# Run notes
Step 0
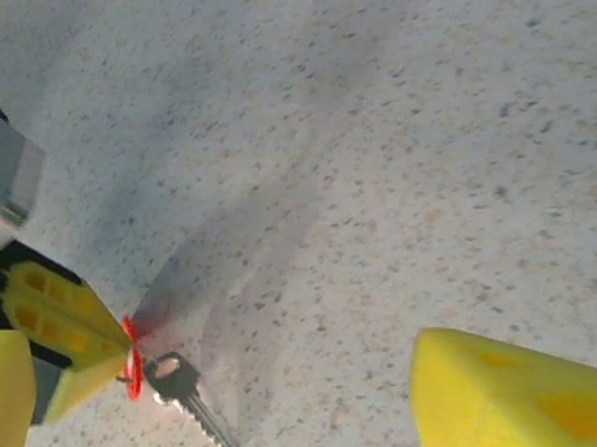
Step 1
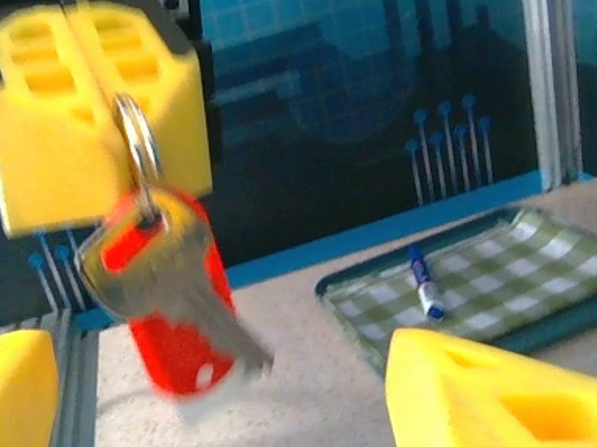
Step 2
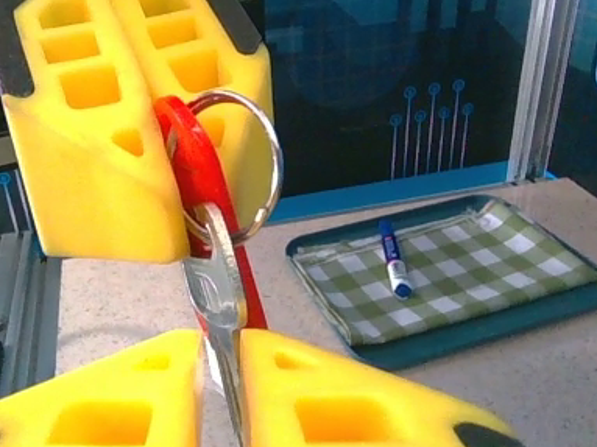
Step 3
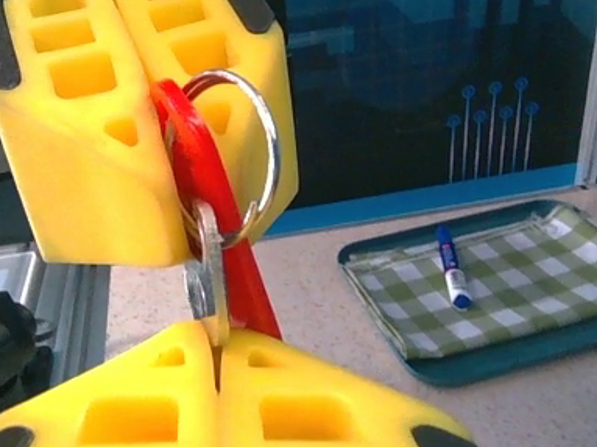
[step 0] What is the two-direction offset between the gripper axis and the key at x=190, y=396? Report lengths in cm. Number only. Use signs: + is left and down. +1, +15
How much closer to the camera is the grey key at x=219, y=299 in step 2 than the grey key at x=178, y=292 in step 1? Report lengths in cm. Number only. 2
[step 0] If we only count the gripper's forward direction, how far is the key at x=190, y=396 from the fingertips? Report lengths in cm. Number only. 12
